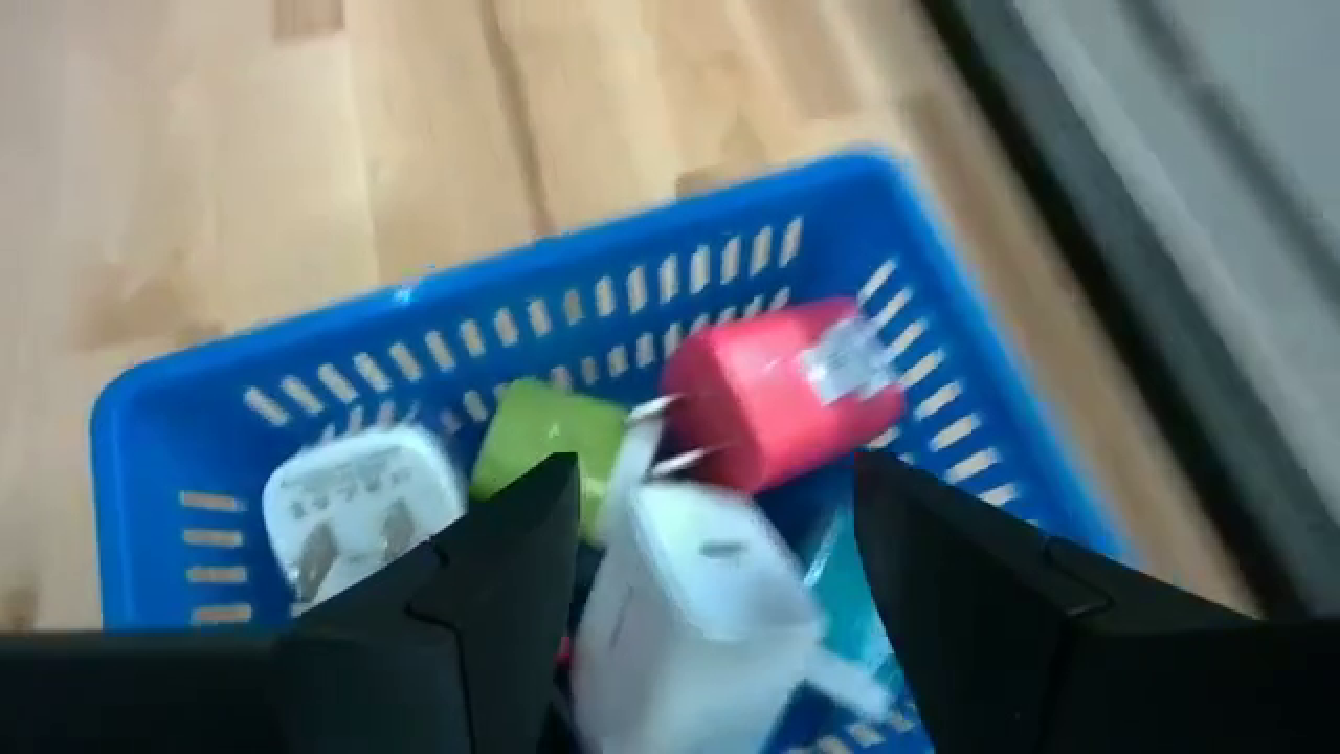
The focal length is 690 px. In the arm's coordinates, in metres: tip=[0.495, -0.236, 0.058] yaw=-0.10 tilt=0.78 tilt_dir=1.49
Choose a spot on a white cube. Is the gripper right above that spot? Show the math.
White cube: at (702, 597)
Going straight down, the gripper lands at: (730, 499)
Offset right in the image ≈ -0.005 m
Offset up in the image ≈ -0.017 m
Image right, in the arm's axes = (cos(yaw), sin(yaw)) = (cos(-0.10), sin(-0.10)) = (0.995, -0.100)
Image up, in the arm's axes = (-sin(yaw), cos(yaw)) = (0.100, 0.995)
Move = offset right * image right + offset up * image up = -0.005 * (0.995, -0.100) + (-0.017) * (0.100, 0.995) = (-0.007, -0.016) m
Goal = tip + move = (0.495, -0.236) + (-0.007, -0.016) = (0.488, -0.252) m
Distance to move = sqrt((-0.007)^2 + (-0.016)^2) = 0.017 m
Lined up (within 0.02 m)? 0.017 < 0.02, so yes
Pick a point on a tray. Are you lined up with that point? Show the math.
Tray: at (627, 231)
Going straight down, the gripper lands at: (730, 499)
Offset right in the image ≈ -0.018 m
Offset up in the image ≈ 0.049 m
Image right, in the arm's axes = (cos(yaw), sin(yaw)) = (cos(-0.10), sin(-0.10)) = (0.995, -0.100)
Image up, in the arm's axes = (-sin(yaw), cos(yaw)) = (0.100, 0.995)
Move = offset right * image right + offset up * image up = -0.018 * (0.995, -0.100) + 0.049 * (0.100, 0.995) = (-0.013, 0.051) m
Goal = tip + move = (0.495, -0.236) + (-0.013, 0.051) = (0.482, -0.185) m
Distance to move = sqrt((-0.013)^2 + 0.051^2) = 0.053 m
Lined up (within 0.02 m)? 0.053 >= 0.02, so no
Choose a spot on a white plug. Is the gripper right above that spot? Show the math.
White plug: at (359, 503)
Going straight down, the gripper lands at: (730, 499)
Offset right in the image ≈ -0.060 m
Offset up in the image ≈ -0.002 m
Image right, in the arm's axes = (cos(yaw), sin(yaw)) = (cos(-0.10), sin(-0.10)) = (0.995, -0.100)
Image up, in the arm's axes = (-sin(yaw), cos(yaw)) = (0.100, 0.995)
Move = offset right * image right + offset up * image up = -0.060 * (0.995, -0.100) + (-0.002) * (0.100, 0.995) = (-0.060, 0.004) m
Goal = tip + move = (0.495, -0.236) + (-0.060, 0.004) = (0.435, -0.232) m
Distance to move = sqrt((-0.060)^2 + 0.004^2) = 0.060 m
Lined up (within 0.02 m)? 0.060 >= 0.02, so no
